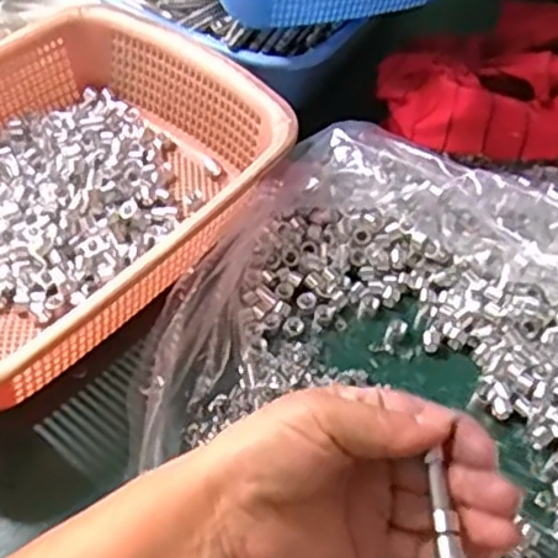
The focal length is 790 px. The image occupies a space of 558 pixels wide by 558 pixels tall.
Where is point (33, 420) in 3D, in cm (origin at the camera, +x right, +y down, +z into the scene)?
(-14.1, 8.1, 45.3)

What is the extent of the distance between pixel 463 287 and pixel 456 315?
0.065 ft

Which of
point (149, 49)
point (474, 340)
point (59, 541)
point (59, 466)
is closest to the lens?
point (59, 541)

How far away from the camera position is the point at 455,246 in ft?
1.691

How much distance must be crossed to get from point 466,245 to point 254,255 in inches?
5.38

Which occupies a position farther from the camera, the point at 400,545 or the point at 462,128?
the point at 462,128

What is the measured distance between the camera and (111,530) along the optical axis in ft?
1.101

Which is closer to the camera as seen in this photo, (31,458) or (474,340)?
(31,458)

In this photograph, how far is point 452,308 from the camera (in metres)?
0.505

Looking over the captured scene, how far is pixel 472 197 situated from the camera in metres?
0.521

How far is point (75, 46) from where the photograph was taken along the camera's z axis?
22.58 inches

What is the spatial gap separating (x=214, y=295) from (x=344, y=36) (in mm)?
228

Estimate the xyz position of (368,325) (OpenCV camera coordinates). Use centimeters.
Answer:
(5.7, 3.0, 50.7)

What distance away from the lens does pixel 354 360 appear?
49.2 centimetres

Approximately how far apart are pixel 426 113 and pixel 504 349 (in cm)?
16.5

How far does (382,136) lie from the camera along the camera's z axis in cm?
55.5

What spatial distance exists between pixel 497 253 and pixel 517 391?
0.300 ft

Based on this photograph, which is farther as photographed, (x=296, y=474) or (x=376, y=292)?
(x=376, y=292)

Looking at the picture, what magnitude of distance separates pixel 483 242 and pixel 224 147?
0.621ft

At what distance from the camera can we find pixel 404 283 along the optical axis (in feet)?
1.702

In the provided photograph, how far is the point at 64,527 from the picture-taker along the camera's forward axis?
1.120ft

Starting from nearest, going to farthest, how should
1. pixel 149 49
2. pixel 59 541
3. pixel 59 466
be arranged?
pixel 59 541 → pixel 59 466 → pixel 149 49

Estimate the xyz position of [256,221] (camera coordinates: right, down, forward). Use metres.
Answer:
(-0.014, -0.038, 0.513)
